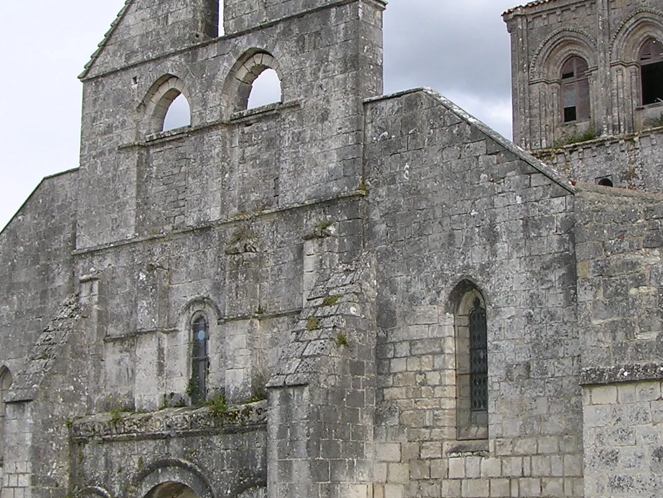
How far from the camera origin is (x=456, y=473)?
14.8 metres

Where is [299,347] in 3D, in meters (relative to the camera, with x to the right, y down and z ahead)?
(-0.40, 1.24, 15.45)

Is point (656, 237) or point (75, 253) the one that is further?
point (75, 253)

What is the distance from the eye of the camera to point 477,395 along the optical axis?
15.1 m

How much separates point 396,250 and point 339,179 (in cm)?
141

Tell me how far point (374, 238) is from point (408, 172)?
975 mm

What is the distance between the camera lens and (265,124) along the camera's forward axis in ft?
58.5

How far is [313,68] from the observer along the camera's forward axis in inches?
680

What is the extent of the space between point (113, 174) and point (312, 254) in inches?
194

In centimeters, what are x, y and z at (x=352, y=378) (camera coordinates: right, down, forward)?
(27, 164, 1547)

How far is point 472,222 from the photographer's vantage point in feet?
49.9

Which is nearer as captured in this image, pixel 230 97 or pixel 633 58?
pixel 230 97

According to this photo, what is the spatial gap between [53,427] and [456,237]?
7147 millimetres

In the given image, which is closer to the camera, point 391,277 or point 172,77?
point 391,277

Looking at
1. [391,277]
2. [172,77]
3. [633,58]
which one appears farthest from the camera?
[633,58]

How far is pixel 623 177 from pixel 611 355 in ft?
43.9

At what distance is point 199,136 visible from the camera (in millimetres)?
18708

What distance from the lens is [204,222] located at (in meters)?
18.2

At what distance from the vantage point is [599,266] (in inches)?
541

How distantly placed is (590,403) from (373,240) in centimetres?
397

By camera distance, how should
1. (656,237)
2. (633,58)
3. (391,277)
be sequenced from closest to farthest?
(656,237) < (391,277) < (633,58)

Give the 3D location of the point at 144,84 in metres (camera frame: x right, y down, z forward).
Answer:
(-3.04, -2.66, 19.84)

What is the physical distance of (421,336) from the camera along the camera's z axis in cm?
1542
